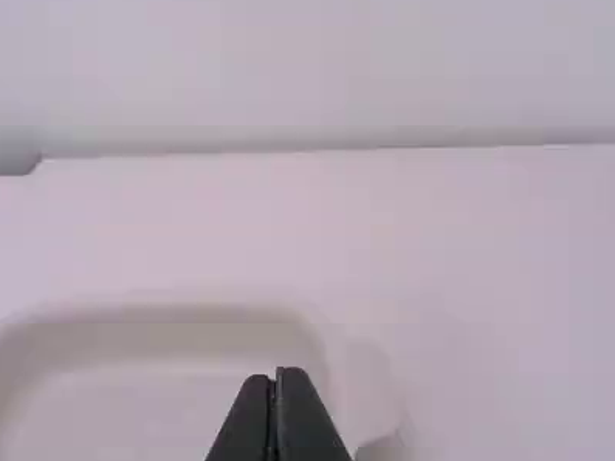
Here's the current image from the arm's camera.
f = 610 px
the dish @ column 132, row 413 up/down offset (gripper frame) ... 17.9 centimetres down
